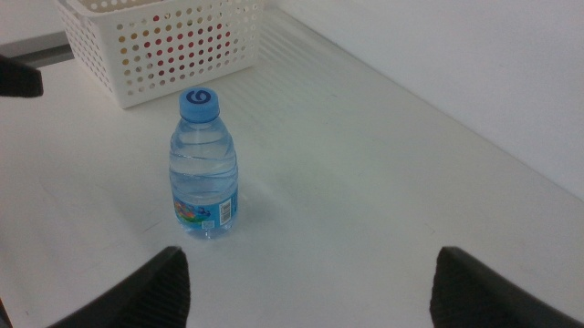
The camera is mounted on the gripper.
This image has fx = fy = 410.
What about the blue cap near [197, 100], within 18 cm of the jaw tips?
nope
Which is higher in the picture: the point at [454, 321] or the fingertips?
The fingertips are higher in the picture.
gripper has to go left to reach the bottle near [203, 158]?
yep
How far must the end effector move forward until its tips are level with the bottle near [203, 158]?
Something like 23.7 cm.
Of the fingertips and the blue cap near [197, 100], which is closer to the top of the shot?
The blue cap near [197, 100] is nearer the top of the shot than the fingertips.
